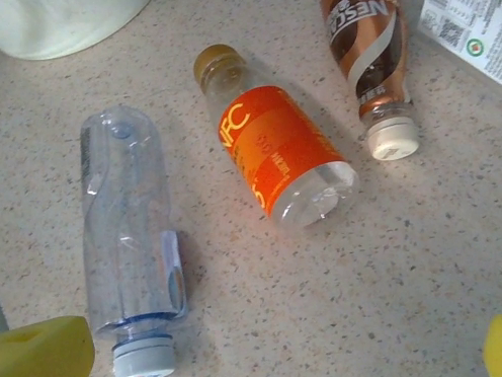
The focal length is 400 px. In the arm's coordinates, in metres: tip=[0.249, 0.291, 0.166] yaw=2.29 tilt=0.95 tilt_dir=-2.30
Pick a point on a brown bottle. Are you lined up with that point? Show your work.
Brown bottle: pixel (365, 32)
Going straight down, the gripper lands at: (331, 370)
Offset right in the picture ≈ 0.040 m
Offset up in the picture ≈ 0.202 m
Picture right, in the arm's axes = (cos(yaw), sin(yaw)) = (cos(2.29), sin(2.29)) = (-0.659, 0.752)
Picture up, in the arm's axes = (-sin(yaw), cos(yaw)) = (-0.752, -0.659)
Move = offset right * picture right + offset up * picture up = 0.040 * (-0.659, 0.752) + 0.202 * (-0.752, -0.659) = (-0.178, -0.103) m
Goal = tip + move = (0.249, 0.291) + (-0.178, -0.103) = (0.071, 0.188) m
Length of the move = sqrt((-0.178)^2 + (-0.103)^2) = 0.206 m
Lined up (within 0.02 m)? 0.206 >= 0.02, so no
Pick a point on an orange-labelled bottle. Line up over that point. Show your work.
Orange-labelled bottle: pixel (274, 149)
Going straight down, the gripper lands at: (331, 370)
Offset right in the picture ≈ -0.021 m
Offset up in the picture ≈ 0.113 m
Picture right, in the arm's axes = (cos(yaw), sin(yaw)) = (cos(2.29), sin(2.29)) = (-0.659, 0.752)
Picture up, in the arm's axes = (-sin(yaw), cos(yaw)) = (-0.752, -0.659)
Move = offset right * picture right + offset up * picture up = -0.021 * (-0.659, 0.752) + 0.113 * (-0.752, -0.659) = (-0.071, -0.090) m
Goal = tip + move = (0.249, 0.291) + (-0.071, -0.090) = (0.178, 0.201) m
Length of the move = sqrt((-0.071)^2 + (-0.090)^2) = 0.115 m
Already lined up (within 0.02 m)? 0.115 >= 0.02, so no
